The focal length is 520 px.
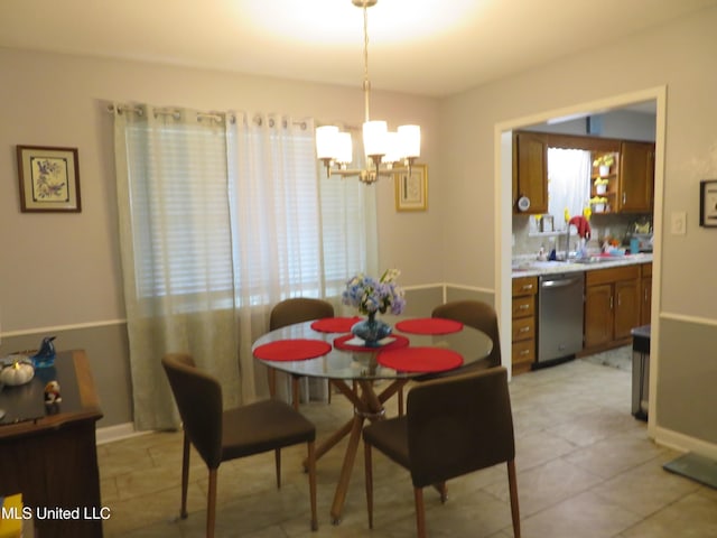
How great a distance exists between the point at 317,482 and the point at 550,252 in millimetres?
3606

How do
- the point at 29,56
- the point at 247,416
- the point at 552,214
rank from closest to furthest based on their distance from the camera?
the point at 247,416, the point at 29,56, the point at 552,214

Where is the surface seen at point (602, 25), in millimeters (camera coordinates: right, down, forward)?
(1318, -1318, 2793)

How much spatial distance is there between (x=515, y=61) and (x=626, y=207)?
283cm

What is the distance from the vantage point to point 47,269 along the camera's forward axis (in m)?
3.04

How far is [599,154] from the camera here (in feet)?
18.1

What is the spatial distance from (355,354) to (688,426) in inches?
78.2

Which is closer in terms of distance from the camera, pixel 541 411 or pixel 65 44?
pixel 65 44

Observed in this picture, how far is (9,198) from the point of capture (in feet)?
9.62

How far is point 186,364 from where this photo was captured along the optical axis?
224 centimetres

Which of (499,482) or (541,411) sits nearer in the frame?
(499,482)

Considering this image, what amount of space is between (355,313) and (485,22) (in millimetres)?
2222

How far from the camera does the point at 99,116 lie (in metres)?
3.12

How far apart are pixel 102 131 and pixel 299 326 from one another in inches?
66.5

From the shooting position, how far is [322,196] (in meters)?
3.80

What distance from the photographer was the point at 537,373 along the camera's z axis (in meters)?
4.41

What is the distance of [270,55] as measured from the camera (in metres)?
3.18

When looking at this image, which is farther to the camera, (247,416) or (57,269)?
(57,269)

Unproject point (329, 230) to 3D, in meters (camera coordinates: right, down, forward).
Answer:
(-0.21, -0.29, 3.87)

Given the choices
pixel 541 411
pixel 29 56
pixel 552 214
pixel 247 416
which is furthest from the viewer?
pixel 552 214

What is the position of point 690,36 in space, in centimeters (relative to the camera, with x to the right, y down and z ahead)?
(174, -122, 271)

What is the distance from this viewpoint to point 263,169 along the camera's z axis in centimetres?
357

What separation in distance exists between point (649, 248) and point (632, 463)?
12.2 feet
